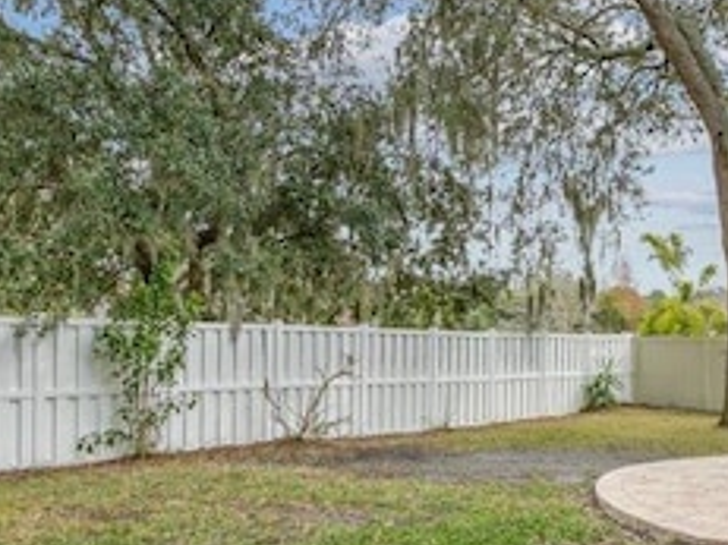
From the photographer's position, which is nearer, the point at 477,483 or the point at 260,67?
the point at 477,483

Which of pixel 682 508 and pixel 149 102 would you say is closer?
pixel 682 508

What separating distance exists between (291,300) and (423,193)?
2.05 metres

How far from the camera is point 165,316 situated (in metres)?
8.76

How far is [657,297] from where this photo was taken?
71.0ft

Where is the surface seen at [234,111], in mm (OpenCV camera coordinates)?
(-1269, -1599, 10041)

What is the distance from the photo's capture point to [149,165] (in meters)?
9.14

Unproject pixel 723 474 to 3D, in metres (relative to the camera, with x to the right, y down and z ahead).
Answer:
(2.79, 1.57, 7.20)

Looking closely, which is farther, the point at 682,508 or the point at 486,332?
the point at 486,332

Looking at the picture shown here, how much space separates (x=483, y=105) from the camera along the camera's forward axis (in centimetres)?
1076

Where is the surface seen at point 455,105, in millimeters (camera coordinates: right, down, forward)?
(1015, -1778, 10500)

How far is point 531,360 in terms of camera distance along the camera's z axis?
45.6ft

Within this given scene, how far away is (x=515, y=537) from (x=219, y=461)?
4150mm

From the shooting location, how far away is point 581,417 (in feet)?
46.3

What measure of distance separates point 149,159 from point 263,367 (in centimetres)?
243

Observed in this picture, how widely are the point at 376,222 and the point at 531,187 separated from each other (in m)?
2.64

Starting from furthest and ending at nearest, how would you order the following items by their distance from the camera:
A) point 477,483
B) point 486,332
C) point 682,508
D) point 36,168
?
point 486,332, point 36,168, point 477,483, point 682,508

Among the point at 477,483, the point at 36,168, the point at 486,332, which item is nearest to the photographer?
the point at 477,483

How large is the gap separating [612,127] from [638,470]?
6465 mm

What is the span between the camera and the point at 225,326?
9776 mm

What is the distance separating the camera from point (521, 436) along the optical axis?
1125 cm

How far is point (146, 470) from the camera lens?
7871 millimetres

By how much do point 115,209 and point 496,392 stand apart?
21.0 ft
